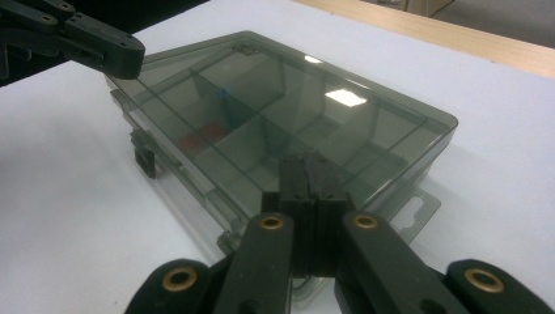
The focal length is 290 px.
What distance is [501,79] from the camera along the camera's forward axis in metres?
0.254

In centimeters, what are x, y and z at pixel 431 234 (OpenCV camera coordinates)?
(9.3, 4.7, 17.0)

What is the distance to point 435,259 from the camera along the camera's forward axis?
0.161m

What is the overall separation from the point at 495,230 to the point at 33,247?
0.299 metres

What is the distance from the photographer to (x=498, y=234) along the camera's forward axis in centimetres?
16.6

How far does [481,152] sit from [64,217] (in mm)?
309

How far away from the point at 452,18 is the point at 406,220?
6.559 feet

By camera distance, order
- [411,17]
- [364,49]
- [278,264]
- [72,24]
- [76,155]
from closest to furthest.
[278,264]
[72,24]
[76,155]
[364,49]
[411,17]

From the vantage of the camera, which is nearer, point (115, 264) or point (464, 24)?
point (115, 264)

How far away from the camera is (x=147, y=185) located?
0.221 m

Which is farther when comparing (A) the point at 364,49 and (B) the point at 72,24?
(A) the point at 364,49

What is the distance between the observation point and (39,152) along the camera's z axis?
0.855 ft

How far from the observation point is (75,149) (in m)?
0.257

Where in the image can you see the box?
(275, 124)

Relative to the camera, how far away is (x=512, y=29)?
5.073ft

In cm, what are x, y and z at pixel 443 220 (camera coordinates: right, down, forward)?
(10.3, 3.9, 17.6)

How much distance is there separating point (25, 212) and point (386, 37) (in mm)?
381

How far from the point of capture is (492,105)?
23.4 centimetres
